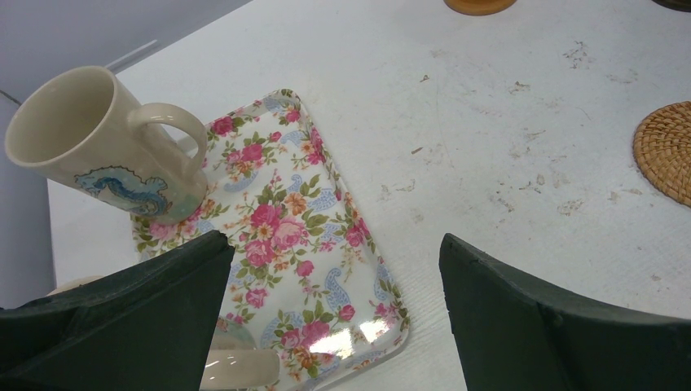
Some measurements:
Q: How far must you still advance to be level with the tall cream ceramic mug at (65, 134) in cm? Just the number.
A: 14.4
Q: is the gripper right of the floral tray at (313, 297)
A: Yes
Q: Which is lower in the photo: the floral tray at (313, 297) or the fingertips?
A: The floral tray at (313, 297)
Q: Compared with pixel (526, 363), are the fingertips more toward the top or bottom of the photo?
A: Top
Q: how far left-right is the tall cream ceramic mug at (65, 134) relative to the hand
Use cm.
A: left 23.2
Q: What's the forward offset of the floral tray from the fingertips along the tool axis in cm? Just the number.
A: 4.4
